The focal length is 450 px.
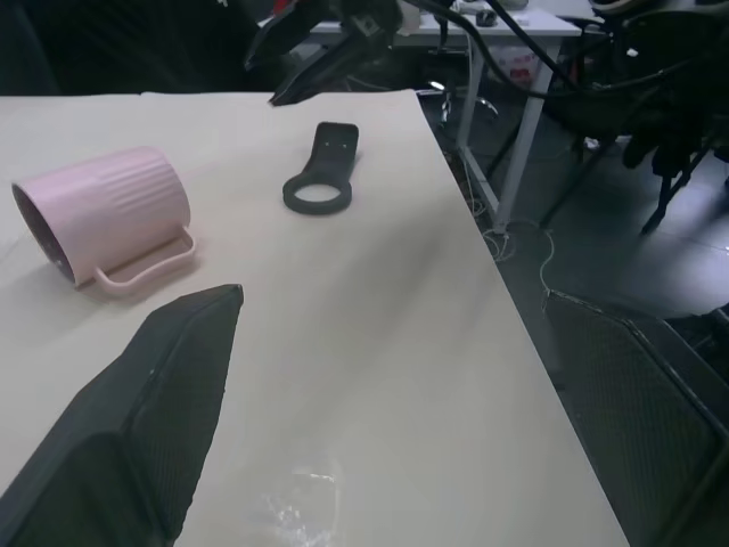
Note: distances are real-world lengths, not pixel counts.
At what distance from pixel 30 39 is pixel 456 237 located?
875mm

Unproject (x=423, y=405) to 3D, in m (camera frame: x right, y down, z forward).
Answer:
(0.034, 0.075, 0.259)

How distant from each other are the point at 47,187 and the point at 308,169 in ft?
0.795

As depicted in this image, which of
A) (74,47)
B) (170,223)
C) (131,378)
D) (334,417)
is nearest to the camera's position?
(131,378)

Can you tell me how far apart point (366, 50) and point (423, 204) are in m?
0.166

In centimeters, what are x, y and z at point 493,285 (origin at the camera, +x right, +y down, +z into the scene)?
(9.7, 0.8, 34.0)

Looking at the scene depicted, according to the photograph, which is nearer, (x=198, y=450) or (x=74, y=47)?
(x=198, y=450)

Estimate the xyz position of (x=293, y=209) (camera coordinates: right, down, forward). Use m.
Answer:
(-0.067, -0.062, 0.424)

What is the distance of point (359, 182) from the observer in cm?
46.5

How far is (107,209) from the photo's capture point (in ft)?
1.017

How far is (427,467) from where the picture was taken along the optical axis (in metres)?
0.229

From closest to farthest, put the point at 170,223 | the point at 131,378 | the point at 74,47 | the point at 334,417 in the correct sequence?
the point at 131,378, the point at 334,417, the point at 170,223, the point at 74,47

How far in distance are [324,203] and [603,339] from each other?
1.184 feet

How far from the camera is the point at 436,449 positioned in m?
0.237

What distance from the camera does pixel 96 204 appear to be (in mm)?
305

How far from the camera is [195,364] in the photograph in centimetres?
7.4

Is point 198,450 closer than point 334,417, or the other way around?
point 198,450

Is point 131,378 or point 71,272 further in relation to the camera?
point 71,272

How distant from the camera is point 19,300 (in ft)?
1.071

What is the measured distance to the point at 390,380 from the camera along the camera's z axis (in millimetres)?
272

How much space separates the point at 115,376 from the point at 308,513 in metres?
0.179

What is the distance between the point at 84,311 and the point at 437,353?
248 mm

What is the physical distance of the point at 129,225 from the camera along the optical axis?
1.057 ft
